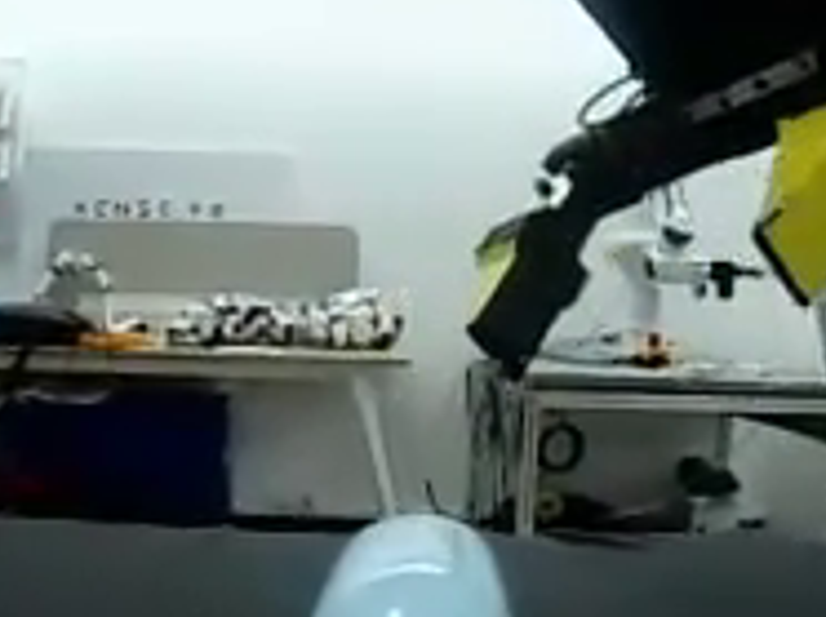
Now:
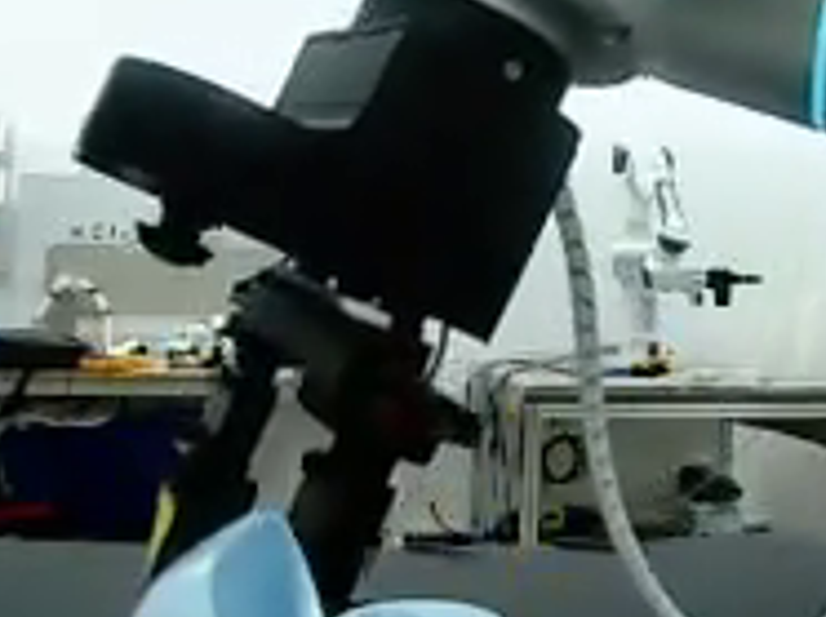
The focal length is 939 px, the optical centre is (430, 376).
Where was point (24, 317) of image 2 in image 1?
[25, 292]
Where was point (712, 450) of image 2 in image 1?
[710, 443]
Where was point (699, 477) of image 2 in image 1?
[696, 469]
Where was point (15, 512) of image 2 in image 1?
[10, 488]
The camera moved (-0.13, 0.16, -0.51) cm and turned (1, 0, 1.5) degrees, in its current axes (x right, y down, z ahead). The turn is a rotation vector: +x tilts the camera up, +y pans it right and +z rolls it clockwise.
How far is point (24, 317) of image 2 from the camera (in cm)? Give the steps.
In image 1: (25, 292)
Lens distortion: too large to triangulate
Depth ~ 297.6 cm
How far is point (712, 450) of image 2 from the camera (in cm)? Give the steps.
In image 1: (710, 443)
Lens distortion: too large to triangulate
Depth ~ 317.9 cm
